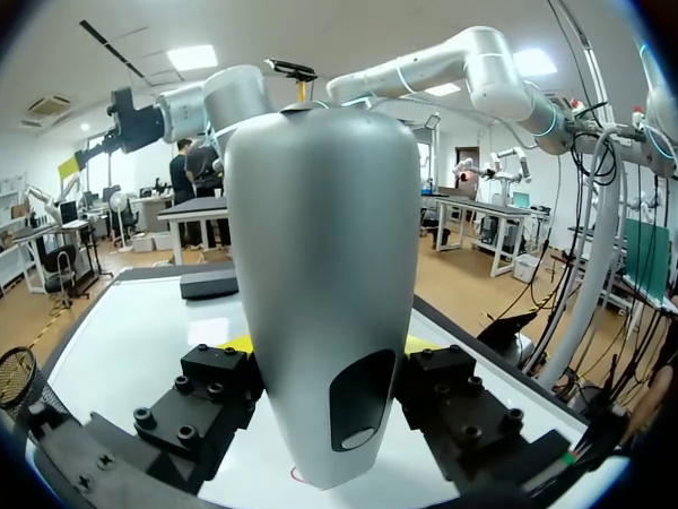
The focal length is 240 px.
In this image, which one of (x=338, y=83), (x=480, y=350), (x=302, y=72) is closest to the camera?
(x=480, y=350)

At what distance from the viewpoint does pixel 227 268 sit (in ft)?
1.693

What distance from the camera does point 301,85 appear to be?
3.833 feet

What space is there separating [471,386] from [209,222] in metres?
3.029

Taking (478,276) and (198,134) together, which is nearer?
(198,134)

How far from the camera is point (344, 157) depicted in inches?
1.99

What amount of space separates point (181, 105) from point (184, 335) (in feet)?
1.154

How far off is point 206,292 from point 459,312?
1.839 m

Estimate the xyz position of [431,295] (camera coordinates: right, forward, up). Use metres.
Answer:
(0.823, 2.006, -0.372)

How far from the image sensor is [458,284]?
2.196 m

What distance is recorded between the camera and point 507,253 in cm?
256.1

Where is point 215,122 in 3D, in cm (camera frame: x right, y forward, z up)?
(-17.7, 27.1, 18.8)

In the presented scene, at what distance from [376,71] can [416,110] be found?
478.2cm

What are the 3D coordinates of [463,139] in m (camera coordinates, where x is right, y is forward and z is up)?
(3.171, 4.916, 2.846)

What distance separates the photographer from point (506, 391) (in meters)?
0.187

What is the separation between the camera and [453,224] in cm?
481.2

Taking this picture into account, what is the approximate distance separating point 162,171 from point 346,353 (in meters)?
5.545

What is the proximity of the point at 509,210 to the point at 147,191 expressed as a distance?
567.4 centimetres

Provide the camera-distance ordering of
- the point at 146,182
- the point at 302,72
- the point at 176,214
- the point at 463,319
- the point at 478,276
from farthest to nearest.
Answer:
the point at 146,182 → the point at 478,276 → the point at 463,319 → the point at 176,214 → the point at 302,72

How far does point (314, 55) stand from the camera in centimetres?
233.9

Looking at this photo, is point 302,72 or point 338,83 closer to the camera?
point 338,83

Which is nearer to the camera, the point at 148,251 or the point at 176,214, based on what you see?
the point at 176,214

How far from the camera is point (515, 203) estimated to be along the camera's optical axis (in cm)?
327.2
